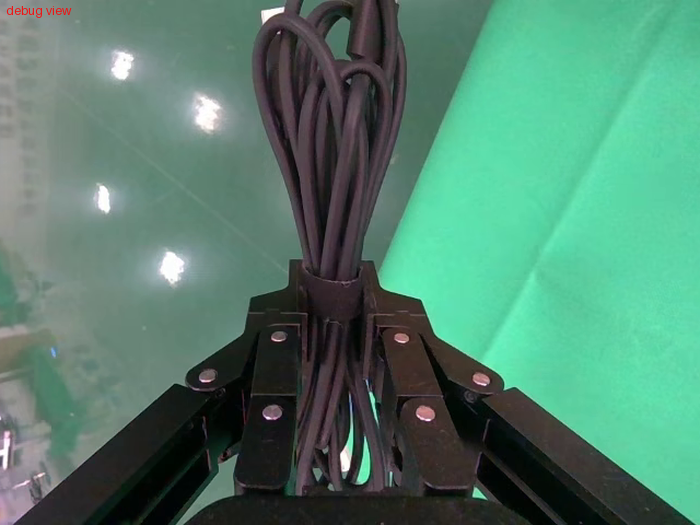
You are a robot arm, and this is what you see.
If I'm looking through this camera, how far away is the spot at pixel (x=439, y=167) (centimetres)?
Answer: 39.9
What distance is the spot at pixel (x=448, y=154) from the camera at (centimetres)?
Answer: 39.3
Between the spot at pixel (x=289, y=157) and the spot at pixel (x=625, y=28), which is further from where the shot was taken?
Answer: spot at pixel (x=625, y=28)
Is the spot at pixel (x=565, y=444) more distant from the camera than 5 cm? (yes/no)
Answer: yes
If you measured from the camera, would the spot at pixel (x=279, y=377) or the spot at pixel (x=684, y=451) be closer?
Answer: spot at pixel (x=279, y=377)
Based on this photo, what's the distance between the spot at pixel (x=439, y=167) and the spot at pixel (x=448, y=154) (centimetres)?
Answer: 1.3
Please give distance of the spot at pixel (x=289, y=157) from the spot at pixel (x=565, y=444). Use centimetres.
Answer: 10.2
